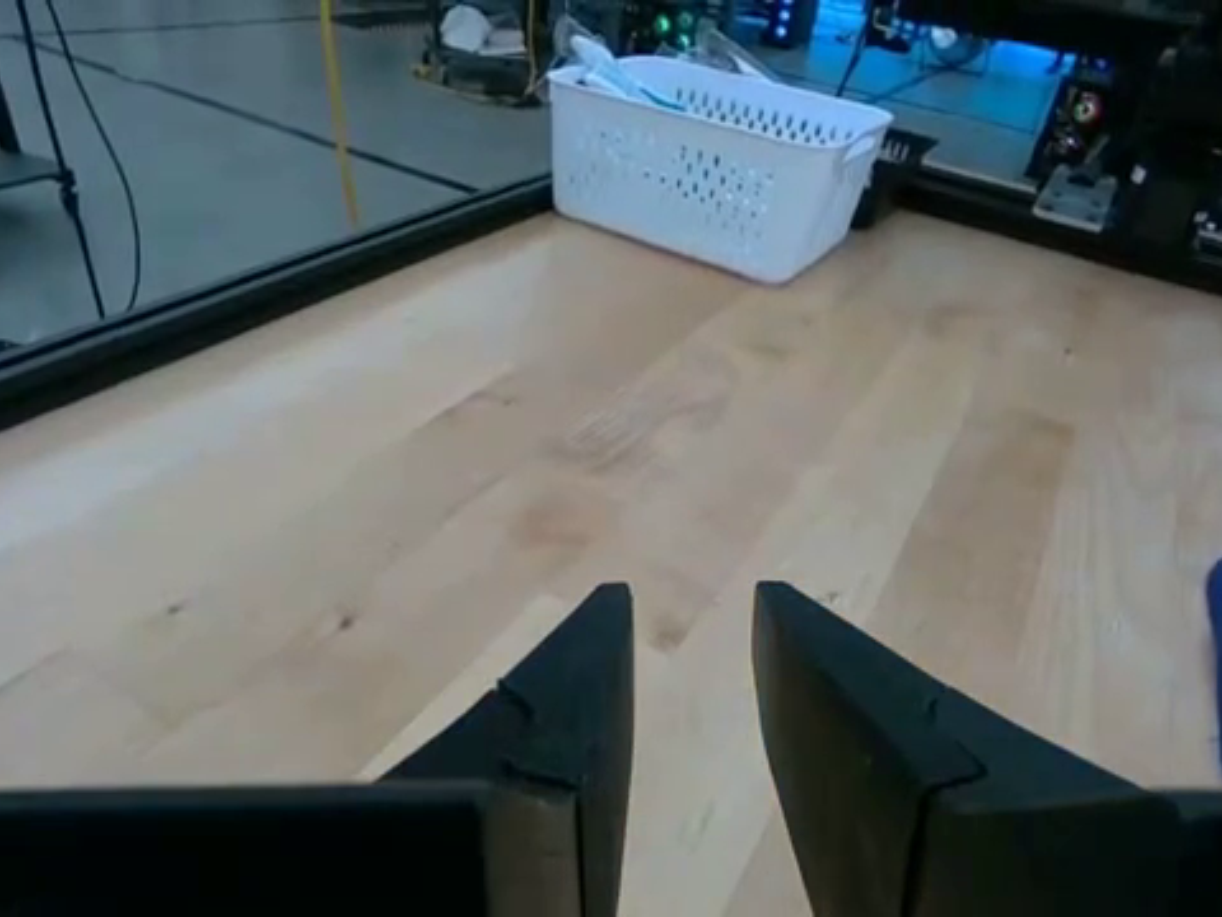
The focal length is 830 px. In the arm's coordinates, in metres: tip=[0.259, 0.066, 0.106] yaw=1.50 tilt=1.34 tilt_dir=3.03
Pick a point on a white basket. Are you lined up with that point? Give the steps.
White basket: at (709, 159)
Going straight down, the gripper lands: below the image
Gap right in the image ≈ 0.050 m
Gap up in the image ≈ 0.409 m
Image right, in the arm's axes = (cos(yaw), sin(yaw)) = (cos(1.50), sin(1.50)) = (0.071, 0.997)
Image up, in the arm's axes = (-sin(yaw), cos(yaw)) = (-0.997, 0.071)
Move = gap right * image right + gap up * image up = 0.050 * (0.071, 0.997) + 0.409 * (-0.997, 0.071) = (-0.404, 0.079) m
Goal = tip + move = (0.259, 0.066) + (-0.404, 0.079) = (-0.145, 0.145) m
Length of the move = sqrt((-0.404)^2 + 0.079^2) = 0.412 m
Lined up (within 0.02 m)? 0.412 >= 0.02, so no
